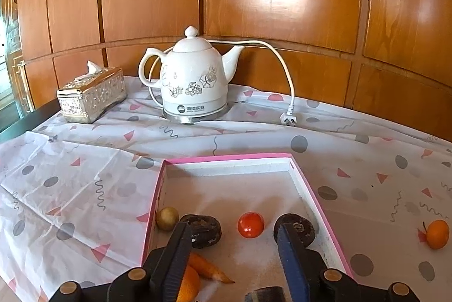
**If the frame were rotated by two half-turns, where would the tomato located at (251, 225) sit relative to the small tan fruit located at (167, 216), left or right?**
Right

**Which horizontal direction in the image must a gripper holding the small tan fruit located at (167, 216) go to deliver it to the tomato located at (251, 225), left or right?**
Right

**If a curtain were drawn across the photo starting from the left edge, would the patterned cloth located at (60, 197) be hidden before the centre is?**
Yes

